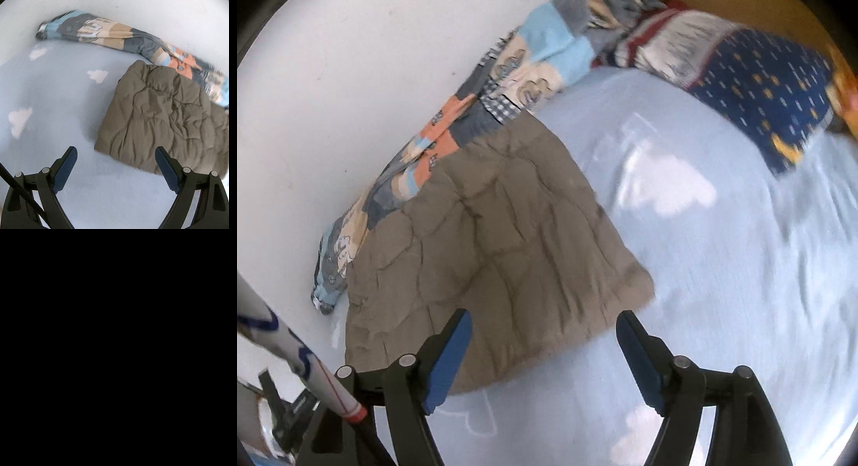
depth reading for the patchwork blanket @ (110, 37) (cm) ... 47.7
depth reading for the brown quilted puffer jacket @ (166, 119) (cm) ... 20.1
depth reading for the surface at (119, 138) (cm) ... 17.6
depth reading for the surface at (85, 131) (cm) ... 24.2
